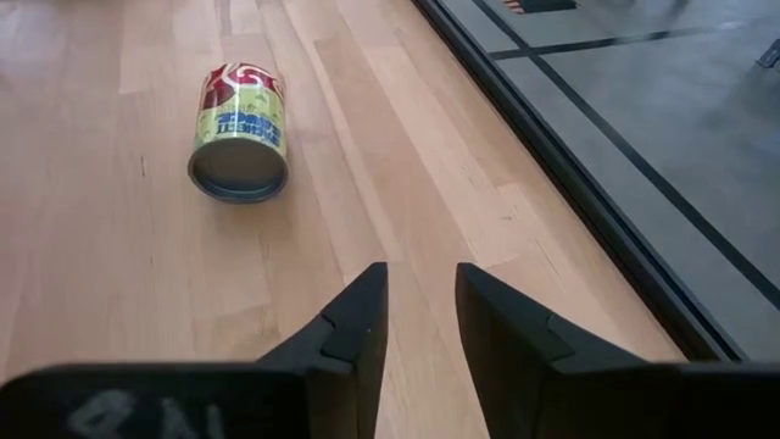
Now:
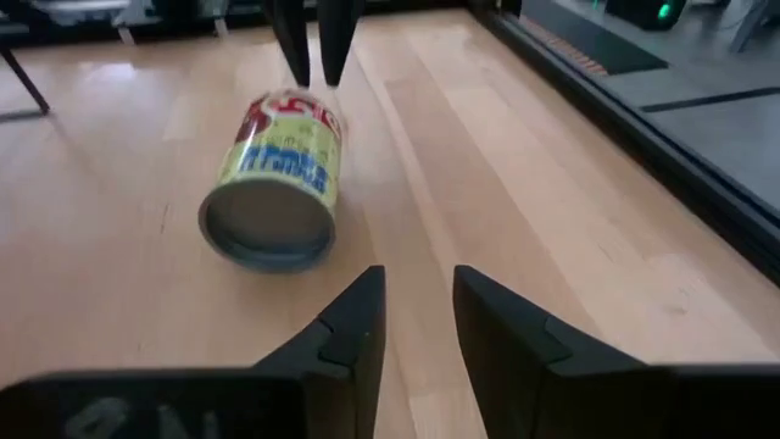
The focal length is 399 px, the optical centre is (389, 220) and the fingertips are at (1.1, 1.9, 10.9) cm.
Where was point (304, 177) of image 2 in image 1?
[264, 135]
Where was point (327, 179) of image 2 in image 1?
[280, 135]
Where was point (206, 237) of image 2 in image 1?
[193, 180]
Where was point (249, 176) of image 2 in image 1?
[226, 136]
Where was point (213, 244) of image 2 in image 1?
[199, 185]
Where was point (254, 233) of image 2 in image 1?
[227, 176]
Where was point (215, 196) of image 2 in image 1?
[200, 151]
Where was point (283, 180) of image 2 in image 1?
[251, 138]
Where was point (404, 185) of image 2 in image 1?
[332, 132]
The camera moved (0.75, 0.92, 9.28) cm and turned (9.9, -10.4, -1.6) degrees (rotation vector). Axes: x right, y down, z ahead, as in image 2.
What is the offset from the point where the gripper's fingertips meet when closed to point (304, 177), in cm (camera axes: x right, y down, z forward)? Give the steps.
Same point in image 1: (264, 135)
Lens distortion: small
Corrected for the turn = (264, 135) rotated by (-9.9, 10.4, 1.6) degrees = (343, 205)
Disparity in x = 343 - 304 = 39 px
Pixels from centre = 343 - 389 = -46 px
Depth = (focal length · move right - pixels from centre · move ahead) / disparity = (399 · 0.75 - (-46) · 9.28) / 39 = (299.25 - (-426.88)) / 39 = 726.13 / 39 = 18.6 cm
Right of the camera = (x - centre x) · depth / focal length = (304 - 389) · 18.6 / 399 = -4.0 cm
Down from the camera = (y - centre y) · depth / focal length = (177 - 220) · 18.6 / 399 = -2.0 cm
Offset = (right, down, depth) - fingertips = (-4.0, -2.0, 18.6) - (1.1, 1.9, 10.9) = (-5.1, -3.9, 7.7) cm
Between the fingers? no
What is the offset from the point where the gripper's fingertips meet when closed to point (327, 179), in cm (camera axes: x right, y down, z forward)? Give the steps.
Same point in image 1: (280, 135)
Lens distortion: small
Corrected for the turn = (280, 135) rotated by (-9.9, 10.4, 1.6) degrees = (358, 205)
Disparity in x = 358 - 327 = 31 px
Pixels from centre = 358 - 389 = -31 px
Depth = (focal length · move right - pixels from centre · move ahead) / disparity = (399 · 0.75 - (-31) · 9.28) / 31 = (299.25 - (-287.68)) / 31 = 586.93 / 31 = 18.9 cm
Right of the camera = (x - centre x) · depth / focal length = (327 - 389) · 18.9 / 399 = -2.9 cm
Down from the camera = (y - centre y) · depth / focal length = (179 - 220) · 18.9 / 399 = -1.9 cm
Offset = (right, down, depth) - fingertips = (-2.9, -1.9, 18.9) - (1.1, 1.9, 10.9) = (-4.0, -3.8, 8.0) cm
Between the fingers? no
